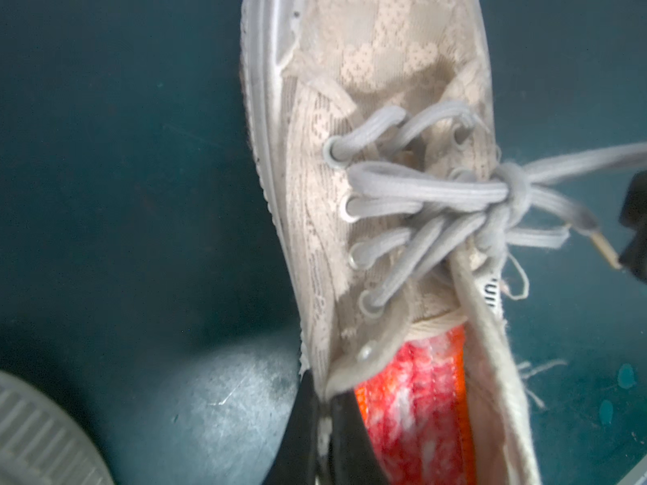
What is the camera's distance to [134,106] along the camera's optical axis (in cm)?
10.5

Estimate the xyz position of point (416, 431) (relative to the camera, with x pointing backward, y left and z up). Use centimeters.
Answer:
(-9.3, -3.2, -6.0)

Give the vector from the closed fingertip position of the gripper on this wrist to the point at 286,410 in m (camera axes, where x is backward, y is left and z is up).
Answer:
(-0.033, 0.018, -0.025)

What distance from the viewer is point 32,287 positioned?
0.102 meters

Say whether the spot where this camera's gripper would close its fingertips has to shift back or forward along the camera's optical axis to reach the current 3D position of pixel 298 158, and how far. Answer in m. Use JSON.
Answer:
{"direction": "back", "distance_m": 0.017}

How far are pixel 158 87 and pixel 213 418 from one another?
0.132m

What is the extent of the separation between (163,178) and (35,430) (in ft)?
0.307

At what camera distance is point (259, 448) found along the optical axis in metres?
0.127

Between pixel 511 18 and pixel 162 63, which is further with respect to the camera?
pixel 511 18

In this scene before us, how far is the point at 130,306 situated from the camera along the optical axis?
0.110 metres

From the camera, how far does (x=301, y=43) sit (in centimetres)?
8.0

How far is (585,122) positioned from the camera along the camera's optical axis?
0.531 ft

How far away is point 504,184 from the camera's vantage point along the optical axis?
0.251 feet

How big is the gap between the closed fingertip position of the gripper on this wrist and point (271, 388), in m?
0.042

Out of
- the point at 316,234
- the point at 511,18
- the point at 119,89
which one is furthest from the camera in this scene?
the point at 511,18

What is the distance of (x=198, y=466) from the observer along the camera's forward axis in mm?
121

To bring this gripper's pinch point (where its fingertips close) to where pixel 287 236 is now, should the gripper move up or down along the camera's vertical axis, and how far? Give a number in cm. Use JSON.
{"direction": "up", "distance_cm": 5.1}

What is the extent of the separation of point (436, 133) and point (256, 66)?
0.062m

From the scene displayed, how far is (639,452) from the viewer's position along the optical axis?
196mm

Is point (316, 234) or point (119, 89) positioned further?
point (119, 89)

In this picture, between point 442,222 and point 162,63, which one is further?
point 162,63

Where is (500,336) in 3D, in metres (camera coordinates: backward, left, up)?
(-0.079, -0.052, -0.026)

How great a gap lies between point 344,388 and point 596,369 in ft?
0.671

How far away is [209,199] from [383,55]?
0.275 feet

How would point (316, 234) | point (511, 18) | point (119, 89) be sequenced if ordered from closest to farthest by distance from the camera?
point (316, 234), point (119, 89), point (511, 18)

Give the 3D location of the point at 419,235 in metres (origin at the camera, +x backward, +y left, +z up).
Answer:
(-0.082, -0.029, 0.002)

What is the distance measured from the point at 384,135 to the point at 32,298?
0.139 meters
